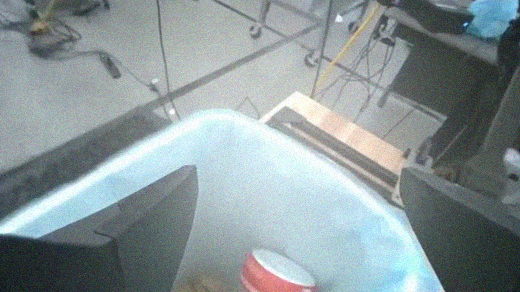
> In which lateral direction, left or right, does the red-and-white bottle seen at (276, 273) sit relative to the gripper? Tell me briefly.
Confirmed: left.
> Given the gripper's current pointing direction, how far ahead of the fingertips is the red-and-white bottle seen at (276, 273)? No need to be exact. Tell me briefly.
Looks like 89 millimetres.
